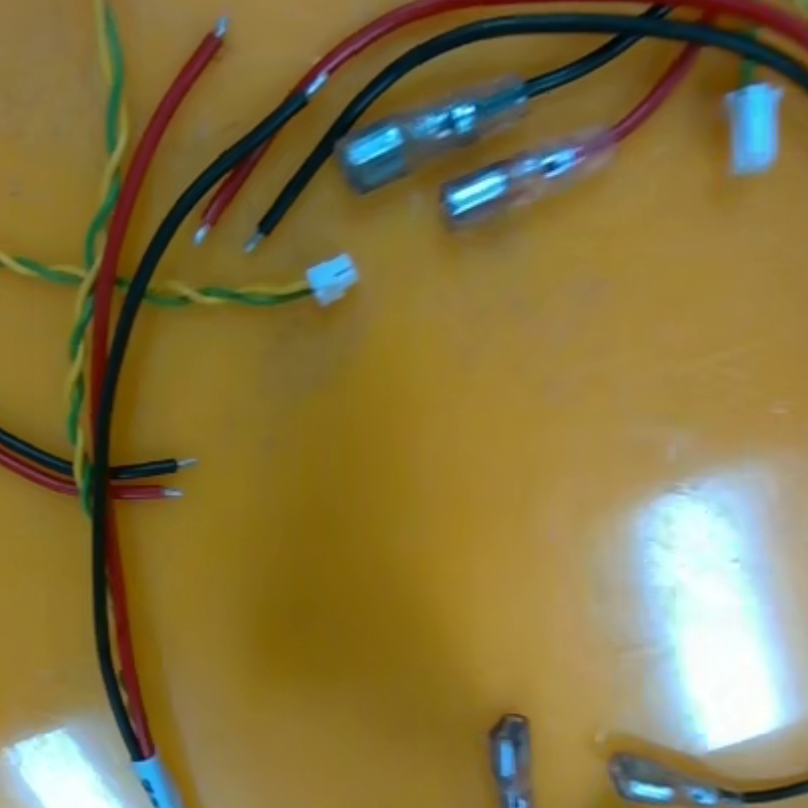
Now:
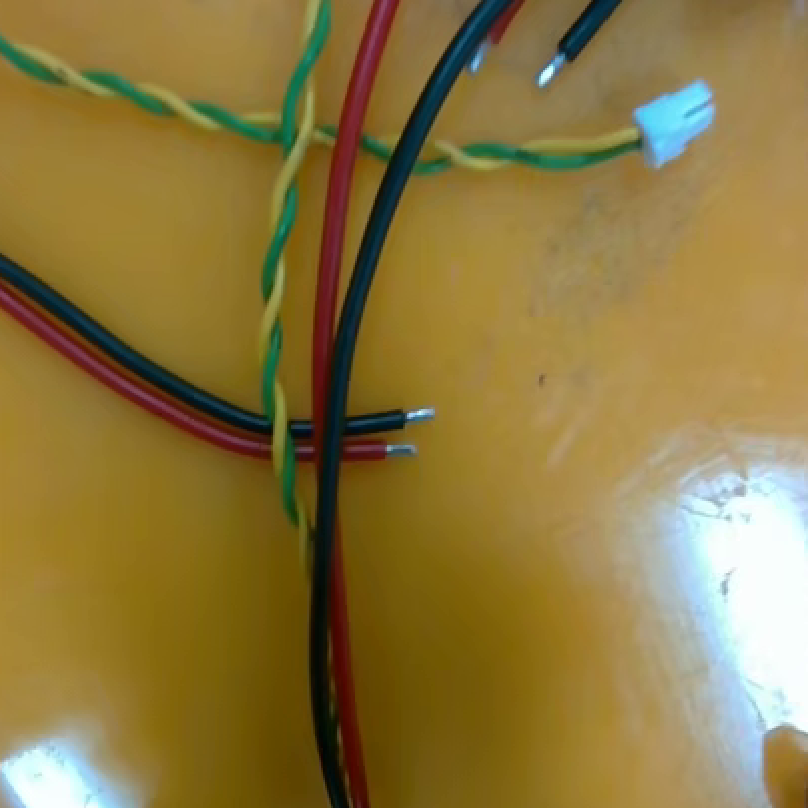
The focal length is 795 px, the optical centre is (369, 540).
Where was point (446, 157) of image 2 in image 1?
[185, 296]
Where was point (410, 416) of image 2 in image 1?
[180, 463]
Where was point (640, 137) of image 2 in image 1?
[309, 287]
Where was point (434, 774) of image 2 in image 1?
[219, 719]
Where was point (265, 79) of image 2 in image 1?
[63, 242]
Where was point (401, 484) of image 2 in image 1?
[178, 512]
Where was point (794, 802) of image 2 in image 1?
[483, 742]
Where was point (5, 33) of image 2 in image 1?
out of view
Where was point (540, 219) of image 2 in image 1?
[256, 336]
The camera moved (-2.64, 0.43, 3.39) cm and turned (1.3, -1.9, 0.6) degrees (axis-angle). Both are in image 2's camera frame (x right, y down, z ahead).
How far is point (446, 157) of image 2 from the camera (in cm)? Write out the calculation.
Match in image 1: (185, 296)
Lens distortion: small
Without the rotation = (185, 296) rotated by (-1.3, 1.9, -0.6) degrees = (211, 319)
Parallax in x = 211 - 446 = -235 px
Pixels from centre = 211 - 369 = -158 px
Depth = (focal length × move right - pixels from centre × move ahead) / parallax = (795 × (-2.64) - (-158) × 3.39) / (-235) = (-2098.8 - (-535.62)) / (-235) = -1563.18 / (-235) = 6.7 cm
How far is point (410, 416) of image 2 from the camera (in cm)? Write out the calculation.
Match in image 1: (180, 463)
Lens distortion: small
Without the rotation = (180, 463) rotated by (-1.3, 1.9, -0.6) degrees = (207, 483)
Parallax in x = 207 - 410 = -203 px
Pixels from centre = 207 - 369 = -162 px
Depth = (focal length × move right - pixels from centre × move ahead) / parallax = (795 × (-2.64) - (-162) × 3.39) / (-203) = (-2098.8 - (-549.18)) / (-203) = -1549.62 / (-203) = 7.6 cm
